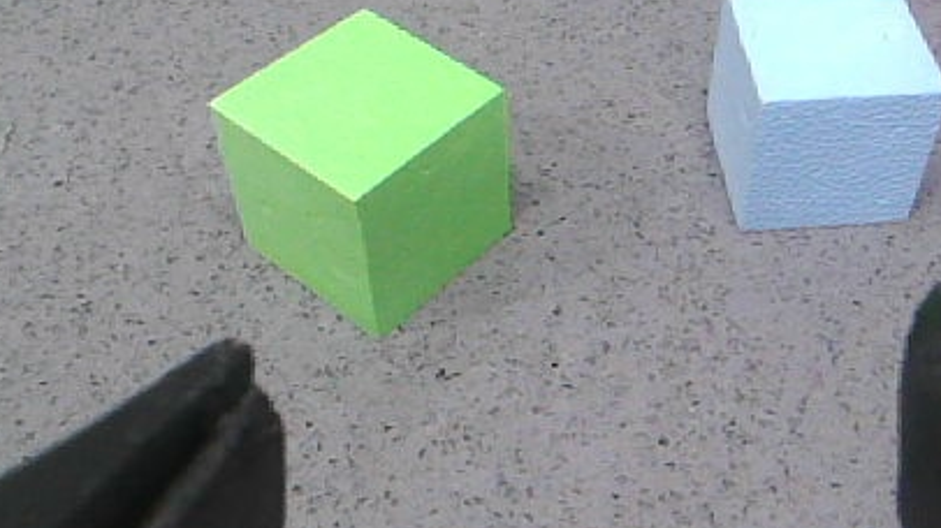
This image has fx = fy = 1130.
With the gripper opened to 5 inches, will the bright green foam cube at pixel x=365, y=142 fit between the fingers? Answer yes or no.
Yes.
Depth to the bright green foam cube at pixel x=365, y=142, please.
12.4 inches.
